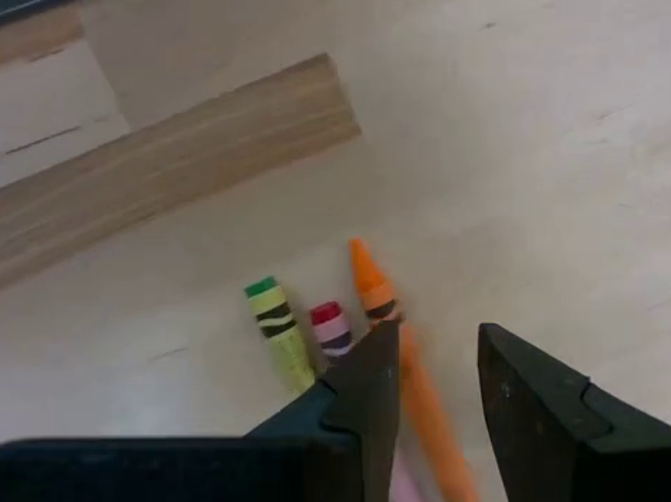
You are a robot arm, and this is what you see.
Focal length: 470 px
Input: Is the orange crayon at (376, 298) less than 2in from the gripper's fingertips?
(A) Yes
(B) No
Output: A
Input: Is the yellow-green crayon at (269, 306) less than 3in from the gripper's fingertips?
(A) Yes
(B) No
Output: A
